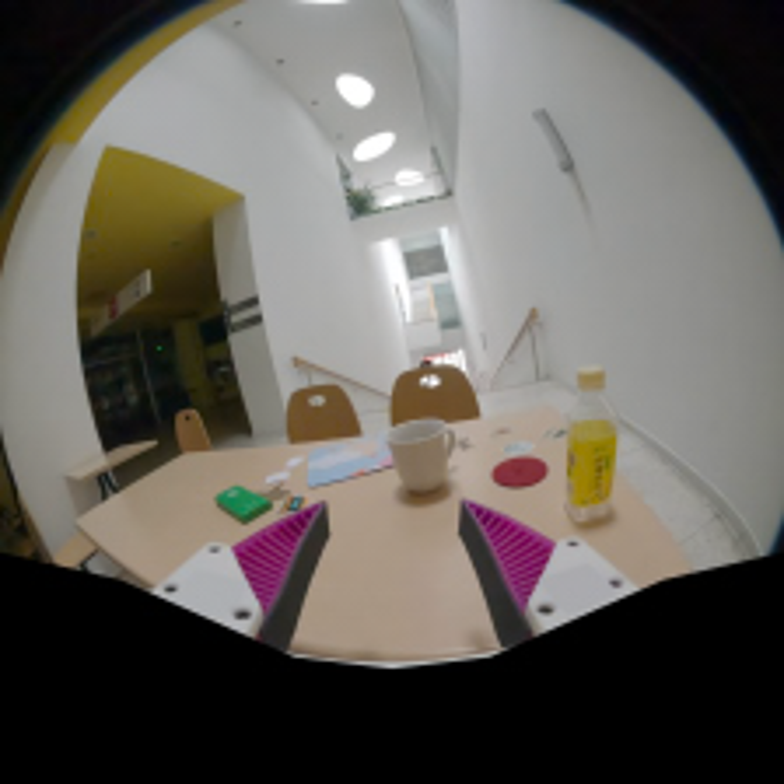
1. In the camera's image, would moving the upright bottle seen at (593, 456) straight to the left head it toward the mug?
Yes.
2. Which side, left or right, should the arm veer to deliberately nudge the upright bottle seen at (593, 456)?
Right.
